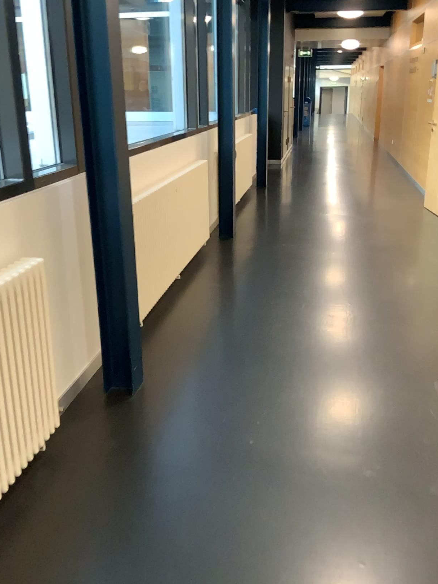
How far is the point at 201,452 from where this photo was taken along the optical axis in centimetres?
244

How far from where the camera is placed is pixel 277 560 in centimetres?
189

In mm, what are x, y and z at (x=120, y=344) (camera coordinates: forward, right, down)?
(2824, -483, 255)

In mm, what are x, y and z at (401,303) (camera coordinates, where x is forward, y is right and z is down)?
(3999, 1274, 81)

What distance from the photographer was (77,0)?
8.22 ft

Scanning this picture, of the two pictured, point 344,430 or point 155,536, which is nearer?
point 155,536

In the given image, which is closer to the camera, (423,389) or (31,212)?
(31,212)

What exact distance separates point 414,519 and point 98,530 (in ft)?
3.63

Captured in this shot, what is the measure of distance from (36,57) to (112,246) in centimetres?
88

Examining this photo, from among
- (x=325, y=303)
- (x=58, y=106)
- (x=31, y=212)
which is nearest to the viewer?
(x=31, y=212)

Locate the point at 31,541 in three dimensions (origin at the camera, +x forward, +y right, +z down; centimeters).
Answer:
(197, -63, 84)

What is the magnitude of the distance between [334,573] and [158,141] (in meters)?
3.13

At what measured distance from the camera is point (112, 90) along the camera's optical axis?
2.49 meters

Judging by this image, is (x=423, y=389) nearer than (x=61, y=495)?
No

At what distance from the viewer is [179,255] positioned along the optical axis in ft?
15.3

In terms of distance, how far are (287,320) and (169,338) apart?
80 cm

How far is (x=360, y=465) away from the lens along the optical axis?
2342 millimetres

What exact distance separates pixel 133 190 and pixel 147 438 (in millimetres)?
1756

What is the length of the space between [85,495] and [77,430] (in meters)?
0.45

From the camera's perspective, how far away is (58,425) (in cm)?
260

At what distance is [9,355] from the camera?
2028 mm

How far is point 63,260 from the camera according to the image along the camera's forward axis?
2.72 m

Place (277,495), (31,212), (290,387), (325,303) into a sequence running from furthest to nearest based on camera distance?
(325,303) → (290,387) → (31,212) → (277,495)
